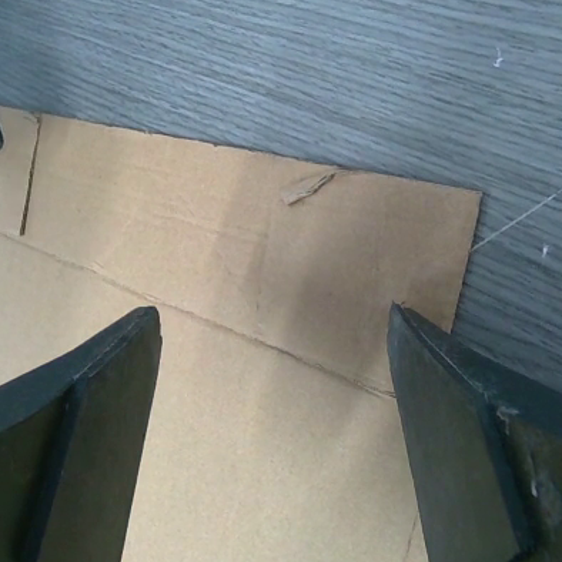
**Question:** Could you tell me whether the cardboard seen at (188,221) would fit into a gap 3.4 cm wide? Yes or no?
**Answer:** no

**Question:** Give me the depth of the cardboard seen at (188,221). Answer in a sentence.
**Answer:** Along the camera's viewing axis, the cardboard seen at (188,221) is 19.7 cm out.

